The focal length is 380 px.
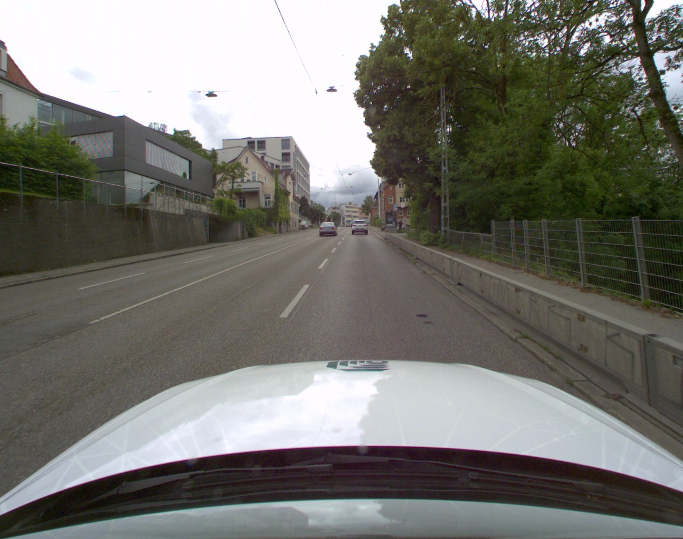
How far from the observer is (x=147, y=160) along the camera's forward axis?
32431mm

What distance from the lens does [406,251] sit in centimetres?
1718

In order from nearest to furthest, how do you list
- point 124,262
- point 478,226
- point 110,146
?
point 124,262 → point 478,226 → point 110,146

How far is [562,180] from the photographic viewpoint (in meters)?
18.3

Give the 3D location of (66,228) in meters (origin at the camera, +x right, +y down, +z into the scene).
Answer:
(-11.24, -1.70, 15.70)

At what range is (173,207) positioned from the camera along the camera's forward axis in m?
27.1

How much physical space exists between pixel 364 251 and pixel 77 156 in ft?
52.7

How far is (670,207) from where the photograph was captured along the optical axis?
18314 millimetres

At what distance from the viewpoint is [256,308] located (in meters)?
6.81

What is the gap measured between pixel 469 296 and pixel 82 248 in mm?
16462

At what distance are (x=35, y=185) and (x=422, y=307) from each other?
19.3m

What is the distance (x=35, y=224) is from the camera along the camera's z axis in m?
14.3

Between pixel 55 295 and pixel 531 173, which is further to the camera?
pixel 531 173

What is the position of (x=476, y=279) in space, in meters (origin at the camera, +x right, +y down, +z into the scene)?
(2.52, 0.17, 6.96)

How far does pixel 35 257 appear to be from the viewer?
14.2 m

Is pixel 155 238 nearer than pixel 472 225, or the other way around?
pixel 472 225

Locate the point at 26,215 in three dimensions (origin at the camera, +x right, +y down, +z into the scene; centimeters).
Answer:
(-1138, -196, 1386)

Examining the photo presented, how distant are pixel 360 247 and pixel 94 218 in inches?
503

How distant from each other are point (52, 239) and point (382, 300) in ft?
47.2

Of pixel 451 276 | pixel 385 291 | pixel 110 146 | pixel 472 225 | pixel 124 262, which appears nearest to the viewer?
pixel 385 291

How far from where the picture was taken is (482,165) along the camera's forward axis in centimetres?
1679

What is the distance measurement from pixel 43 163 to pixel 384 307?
18.4m

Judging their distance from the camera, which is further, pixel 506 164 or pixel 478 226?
pixel 478 226
